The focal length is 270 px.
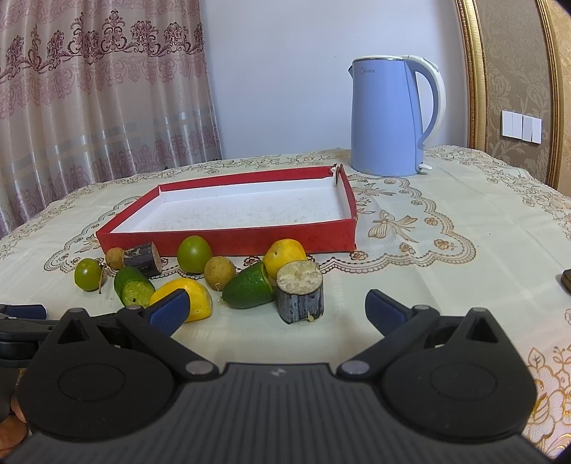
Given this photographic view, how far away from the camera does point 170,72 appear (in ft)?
3.558

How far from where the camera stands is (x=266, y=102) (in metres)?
1.196

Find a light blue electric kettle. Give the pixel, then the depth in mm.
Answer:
(389, 114), 417 mm

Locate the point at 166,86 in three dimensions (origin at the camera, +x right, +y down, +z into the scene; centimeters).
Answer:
(-55.6, -69.4, 109.9)

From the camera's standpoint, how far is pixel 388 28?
0.745m

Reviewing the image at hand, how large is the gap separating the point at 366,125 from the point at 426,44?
2.208ft

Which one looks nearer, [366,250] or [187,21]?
[366,250]

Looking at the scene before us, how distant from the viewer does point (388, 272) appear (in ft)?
0.717

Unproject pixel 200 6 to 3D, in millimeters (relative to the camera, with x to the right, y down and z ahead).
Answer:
(-433, -1212, 1038)

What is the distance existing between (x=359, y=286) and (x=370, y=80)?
0.382 metres

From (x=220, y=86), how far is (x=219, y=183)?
108.6 centimetres

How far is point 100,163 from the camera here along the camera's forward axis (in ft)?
3.031

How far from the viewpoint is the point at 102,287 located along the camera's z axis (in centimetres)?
23.8

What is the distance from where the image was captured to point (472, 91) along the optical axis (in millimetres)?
619

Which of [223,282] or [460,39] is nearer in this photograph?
[223,282]

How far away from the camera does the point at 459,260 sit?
21.6cm

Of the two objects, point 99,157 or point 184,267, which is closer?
point 184,267

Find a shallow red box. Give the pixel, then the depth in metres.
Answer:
(228, 241), 0.259 metres

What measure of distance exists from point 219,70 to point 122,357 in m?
1.465
